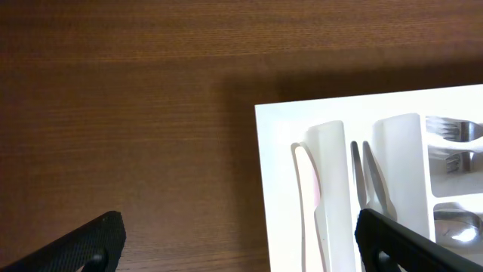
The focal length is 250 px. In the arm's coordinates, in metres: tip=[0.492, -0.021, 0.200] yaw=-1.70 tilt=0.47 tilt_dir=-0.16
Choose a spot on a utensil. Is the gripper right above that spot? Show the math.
Utensil: at (458, 224)
Spot straight below the gripper: (239, 167)
Error right in the image ≈ 0.266 m
Error up in the image ≈ -0.066 m
Image right, in the arm's axes = (cos(yaw), sin(yaw)) = (cos(-1.70), sin(-1.70)) = (-0.129, -0.992)
Image up, in the arm's axes = (-sin(yaw), cos(yaw)) = (0.992, -0.129)
Move = error right · image right + error up · image up = 0.266 · (-0.129, -0.992) + (-0.066) · (0.992, -0.129) = (-0.100, -0.255) m
Target = tip + move = (0.492, -0.021) + (-0.100, -0.255) = (0.392, -0.276) m
Distance to move = √((-0.100)² + (-0.255)²) = 0.274 m
Lined up (within 0.02 m)? 0.274 ≥ 0.02, so no
